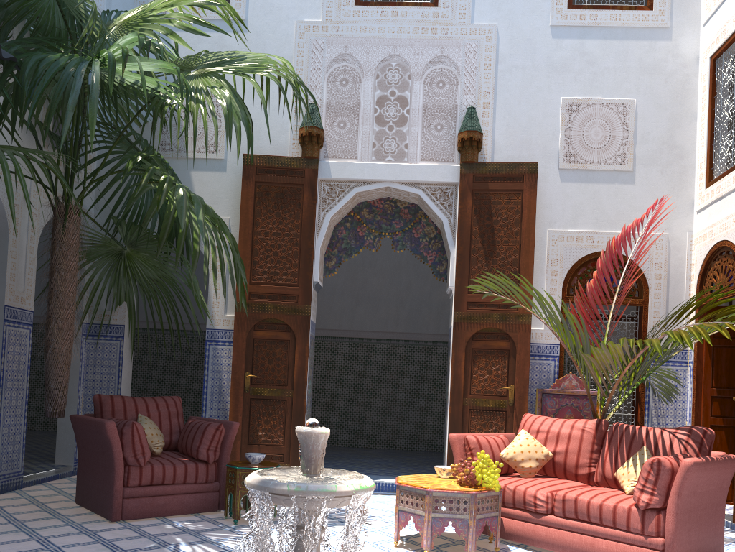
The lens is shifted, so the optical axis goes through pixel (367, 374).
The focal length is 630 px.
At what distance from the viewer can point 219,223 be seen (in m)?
3.82

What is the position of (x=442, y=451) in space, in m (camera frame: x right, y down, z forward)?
(0.90, 0.90, 7.52)

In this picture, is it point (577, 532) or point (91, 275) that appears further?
point (91, 275)

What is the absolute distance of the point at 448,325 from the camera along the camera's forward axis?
756 cm

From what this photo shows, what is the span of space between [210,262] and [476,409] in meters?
2.34

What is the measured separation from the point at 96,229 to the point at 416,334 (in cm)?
384

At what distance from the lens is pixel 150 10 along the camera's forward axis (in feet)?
11.9

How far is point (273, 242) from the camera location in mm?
4788

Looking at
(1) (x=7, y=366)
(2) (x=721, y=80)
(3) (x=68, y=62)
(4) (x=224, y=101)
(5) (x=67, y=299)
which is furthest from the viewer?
(2) (x=721, y=80)

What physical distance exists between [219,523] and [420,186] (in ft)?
9.60

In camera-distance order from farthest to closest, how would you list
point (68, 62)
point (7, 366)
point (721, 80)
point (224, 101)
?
point (721, 80) > point (7, 366) > point (224, 101) > point (68, 62)

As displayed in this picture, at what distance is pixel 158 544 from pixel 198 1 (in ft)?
9.70

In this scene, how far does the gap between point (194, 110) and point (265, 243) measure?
4.63 feet

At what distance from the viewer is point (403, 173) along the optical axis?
190 inches

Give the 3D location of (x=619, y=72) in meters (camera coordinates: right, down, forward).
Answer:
(1.92, -2.30, 4.79)

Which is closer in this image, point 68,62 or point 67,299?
point 68,62

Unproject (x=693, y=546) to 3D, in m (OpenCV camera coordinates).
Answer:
(1.47, 0.77, 2.82)

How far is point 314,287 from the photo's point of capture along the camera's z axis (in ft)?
16.0

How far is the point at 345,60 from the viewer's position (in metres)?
4.90

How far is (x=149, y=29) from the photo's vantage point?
3.48 metres

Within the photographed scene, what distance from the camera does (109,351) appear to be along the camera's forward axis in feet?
16.1

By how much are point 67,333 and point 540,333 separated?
325 cm

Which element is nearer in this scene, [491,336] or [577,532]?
[577,532]
